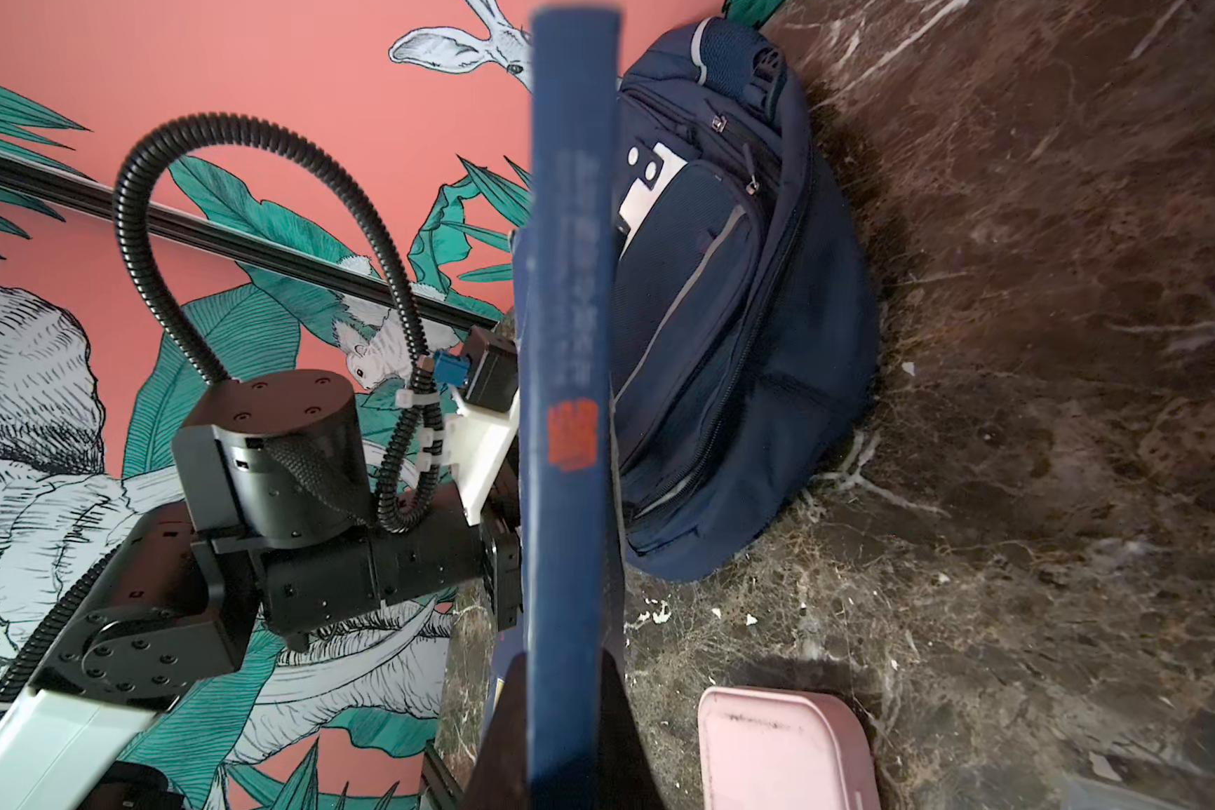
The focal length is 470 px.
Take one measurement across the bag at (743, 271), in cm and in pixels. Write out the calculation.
Physical size ≈ 35.3 cm
Edges: (741, 26), (746, 544)
Size in the image = √((746 − 741)² + (544 − 26)²) = 518 px
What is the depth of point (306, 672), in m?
0.74
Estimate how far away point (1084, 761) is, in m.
0.16
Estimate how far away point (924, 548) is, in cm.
22.1
